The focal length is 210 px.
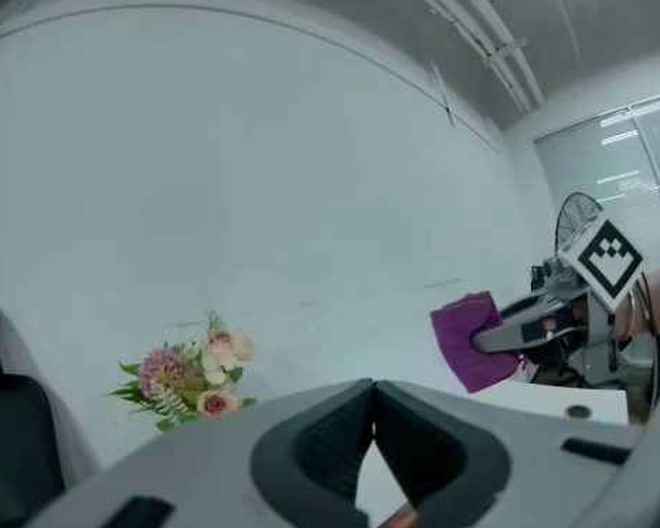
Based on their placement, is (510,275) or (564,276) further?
(510,275)

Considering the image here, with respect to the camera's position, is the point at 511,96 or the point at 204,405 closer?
the point at 204,405

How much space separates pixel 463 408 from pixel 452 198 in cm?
103.8

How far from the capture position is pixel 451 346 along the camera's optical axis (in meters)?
0.18

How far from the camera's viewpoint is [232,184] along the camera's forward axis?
18.95 inches

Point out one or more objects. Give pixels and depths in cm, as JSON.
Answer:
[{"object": "cloth", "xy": [459, 343], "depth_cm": 17.8}]

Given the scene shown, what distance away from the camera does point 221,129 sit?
485mm

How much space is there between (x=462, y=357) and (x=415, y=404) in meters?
0.15

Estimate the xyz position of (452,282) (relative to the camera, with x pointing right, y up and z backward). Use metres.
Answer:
(0.492, -0.073, -0.767)

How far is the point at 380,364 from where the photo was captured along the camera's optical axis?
1.842 ft

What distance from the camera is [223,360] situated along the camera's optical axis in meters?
0.23

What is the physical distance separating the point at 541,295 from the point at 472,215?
0.98m

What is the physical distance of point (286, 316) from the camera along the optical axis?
48.5 centimetres

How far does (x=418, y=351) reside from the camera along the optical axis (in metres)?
0.63

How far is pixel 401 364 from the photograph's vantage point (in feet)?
1.94

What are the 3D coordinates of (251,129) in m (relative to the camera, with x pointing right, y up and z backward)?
(-0.218, 0.350, -0.519)

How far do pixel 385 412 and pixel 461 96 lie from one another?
2.20m
